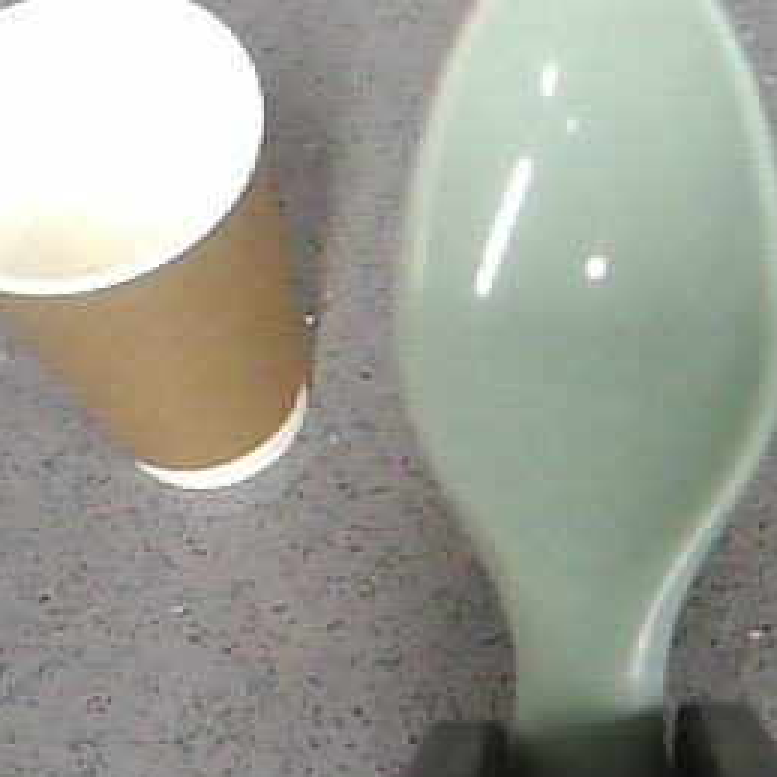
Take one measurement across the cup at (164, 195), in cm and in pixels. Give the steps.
Physical size ≈ 8.2 cm
Opposite edges: (21, 341), (261, 97)
Apparent size = √((261 − 21)² + (341 − 97)²) = 342 px
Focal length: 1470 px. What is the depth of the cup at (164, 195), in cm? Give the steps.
Distance from the camera = focal length × physical size ÷ apparent size = 1470 × 8.2 ÷ 342 = 35.2 cm
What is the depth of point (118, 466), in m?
0.453
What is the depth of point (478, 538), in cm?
13.3
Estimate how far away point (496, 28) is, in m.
0.170
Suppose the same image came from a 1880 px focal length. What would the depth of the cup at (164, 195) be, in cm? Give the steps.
Distance from the camera = focal length × physical size ÷ apparent size = 1880 × 8.2 ÷ 342 = 45.1 cm
